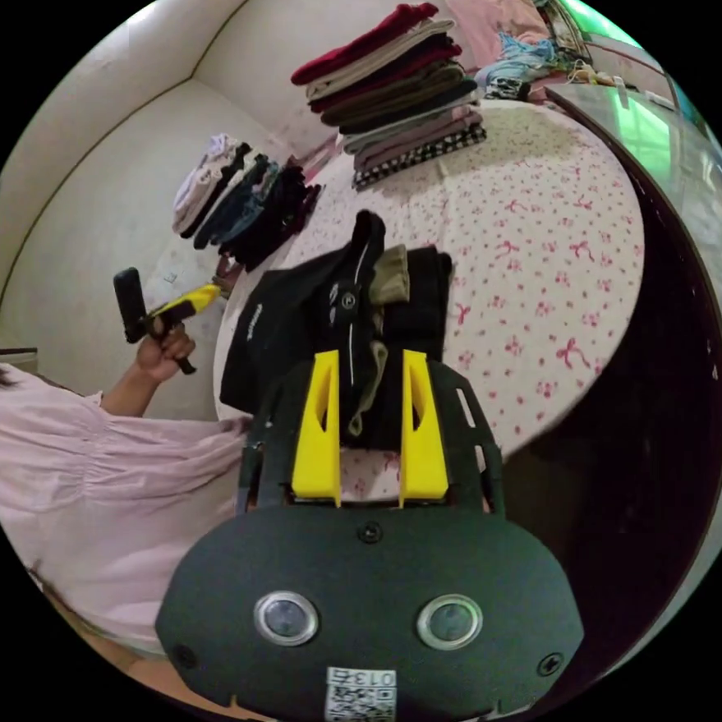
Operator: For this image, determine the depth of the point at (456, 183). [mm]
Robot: 363
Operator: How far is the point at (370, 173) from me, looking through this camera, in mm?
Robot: 539
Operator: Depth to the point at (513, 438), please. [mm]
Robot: 195
